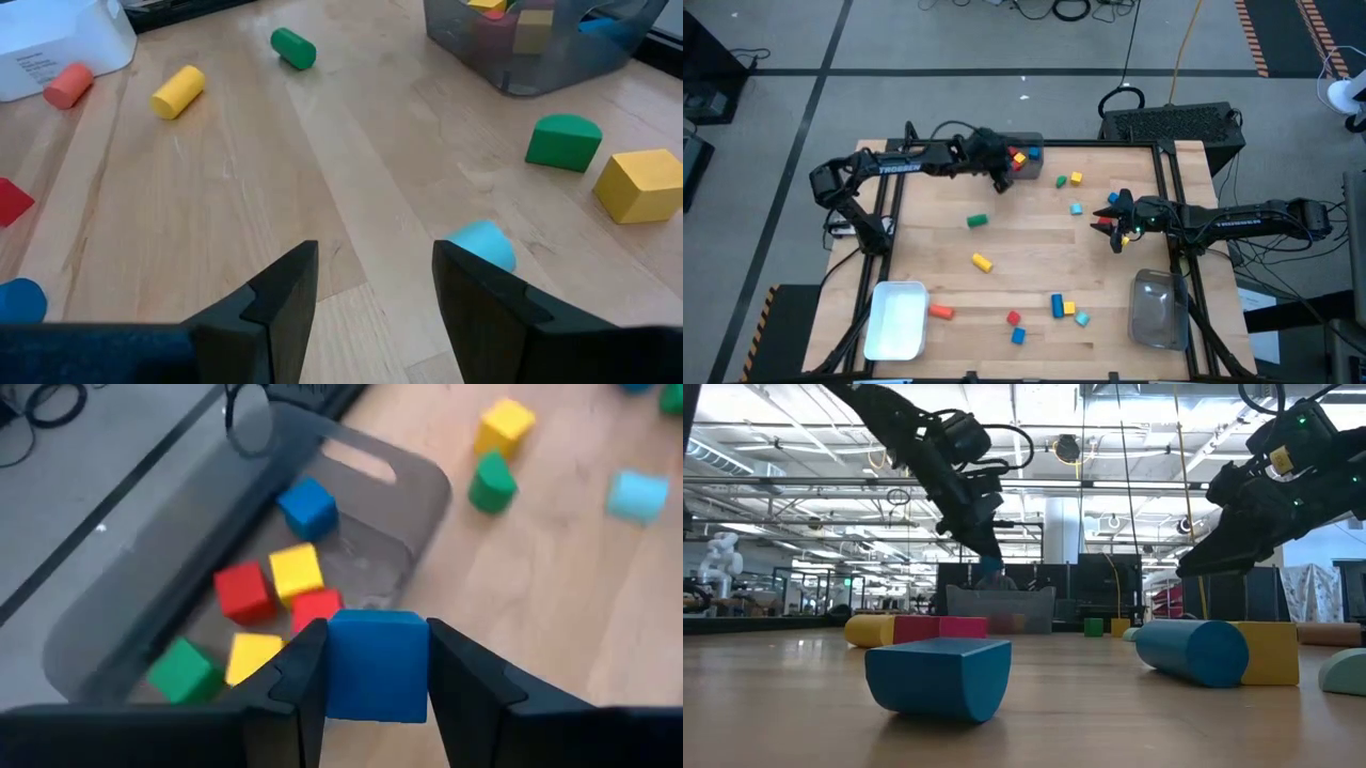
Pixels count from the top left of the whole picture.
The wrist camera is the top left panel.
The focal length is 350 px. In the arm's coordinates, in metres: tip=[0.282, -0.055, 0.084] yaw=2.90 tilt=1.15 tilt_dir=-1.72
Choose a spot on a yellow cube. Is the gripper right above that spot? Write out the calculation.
Yellow cube: at (640, 184)
Spot straight below the gripper: (399, 357)
Offset right in the picture ≈ 0.140 m
Offset up in the picture ≈ 0.071 m
Picture right, in the arm's axes = (cos(yaw), sin(yaw)) = (cos(2.90), sin(2.90)) = (-0.971, 0.239)
Picture up, in the arm's axes = (-sin(yaw), cos(yaw)) = (-0.239, -0.971)
Move = offset right × picture right + offset up × picture up = 0.140 × (-0.971, 0.239) + 0.071 × (-0.239, -0.971) = (-0.153, -0.035) m
New position = tip + move = (0.282, -0.055) + (-0.153, -0.035) = (0.129, -0.090) m
Distance to move = √((-0.153)² + (-0.035)²) = 0.157 m
Lined up (within 0.02 m)? 0.157 ≥ 0.02, so no
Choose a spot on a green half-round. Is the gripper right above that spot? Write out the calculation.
Green half-round: at (564, 143)
Spot straight below the gripper: (399, 357)
Offset right in the picture ≈ 0.122 m
Offset up in the picture ≈ 0.119 m
Picture right, in the arm's axes = (cos(yaw), sin(yaw)) = (cos(2.90), sin(2.90)) = (-0.971, 0.239)
Picture up, in the arm's axes = (-sin(yaw), cos(yaw)) = (-0.239, -0.971)
Move = offset right × picture right + offset up × picture up = 0.122 × (-0.971, 0.239) + 0.119 × (-0.239, -0.971) = (-0.147, -0.086) m
New position = tip + move = (0.282, -0.055) + (-0.147, -0.086) = (0.135, -0.141) m
Distance to move = √((-0.147)² + (-0.086)²) = 0.170 m
Lined up (within 0.02 m)? 0.170 ≥ 0.02, so no
